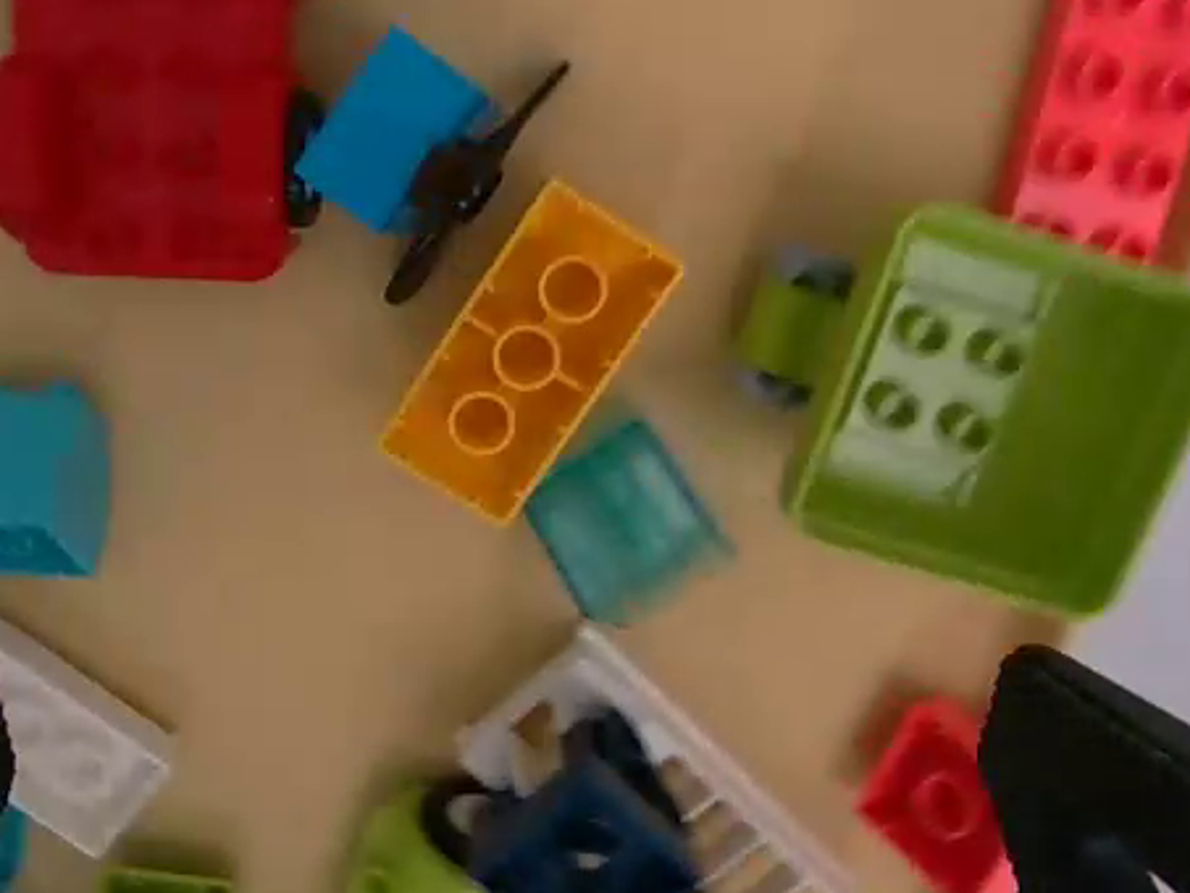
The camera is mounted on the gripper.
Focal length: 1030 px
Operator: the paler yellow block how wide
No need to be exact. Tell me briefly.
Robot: The real width of the paler yellow block is roughly 3 cm.
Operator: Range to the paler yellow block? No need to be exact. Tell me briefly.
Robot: The paler yellow block sits 20 cm from the camera.
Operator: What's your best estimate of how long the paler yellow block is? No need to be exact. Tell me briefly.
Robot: Measured end to end, the paler yellow block is approximately 6 cm.
